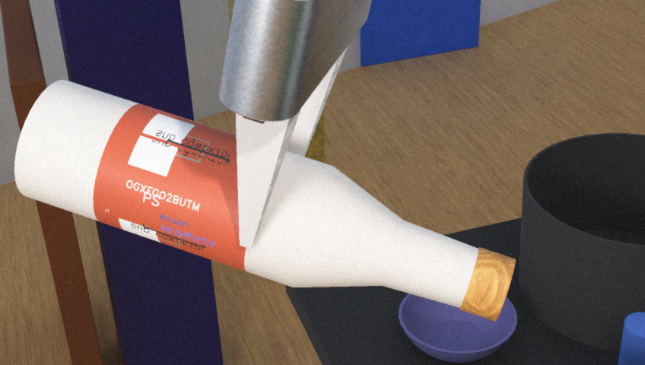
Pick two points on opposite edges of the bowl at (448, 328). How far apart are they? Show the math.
Physical span ≈ 9.6 cm
Edge pixels: (402, 326), (513, 331)
Span in the image = sqrt((513 - 402)^2 + (331 - 326)^2) = 111 px
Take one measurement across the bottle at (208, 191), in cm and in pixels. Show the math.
Physical span ≈ 23.1 cm
Edge pixels: (22, 129), (507, 291)
Span in the image = sqrt((507 - 22)^2 + (291 - 129)^2) = 511 px
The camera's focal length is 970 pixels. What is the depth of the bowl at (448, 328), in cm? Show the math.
Distance = focal length * physical span / span in the image = 970 * 9.6 / 111 = 83.9 cm
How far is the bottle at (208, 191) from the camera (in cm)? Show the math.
Distance = focal length * physical span / span in the image = 970 * 23.1 / 511 = 43.8 cm
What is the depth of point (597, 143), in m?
0.956
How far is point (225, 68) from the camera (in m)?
0.352
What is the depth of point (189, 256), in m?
1.949
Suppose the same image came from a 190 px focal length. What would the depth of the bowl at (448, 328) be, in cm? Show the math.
Distance = focal length * physical span / span in the image = 190 * 9.6 / 111 = 16.4 cm
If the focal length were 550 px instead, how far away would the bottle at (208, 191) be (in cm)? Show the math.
Distance = focal length * physical span / span in the image = 550 * 23.1 / 511 = 24.9 cm
